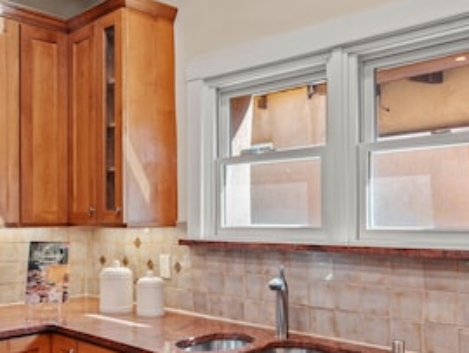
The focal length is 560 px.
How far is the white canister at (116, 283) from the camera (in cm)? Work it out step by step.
Opposite edges: (116, 259), (116, 313)
True span ≈ 27.9 cm
Span in the image = 313 − 259 = 54 px
Depth = focal length × true span ÷ span in the image = 560 × 27.9 ÷ 54 = 289.3 cm
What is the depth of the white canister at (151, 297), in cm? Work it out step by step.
Opposite edges: (149, 271), (150, 317)
True span ≈ 22.6 cm
Span in the image = √((150 − 149)² + (317 − 271)²) = 46 px
Depth = focal length × true span ÷ span in the image = 560 × 22.6 ÷ 46 = 275.1 cm
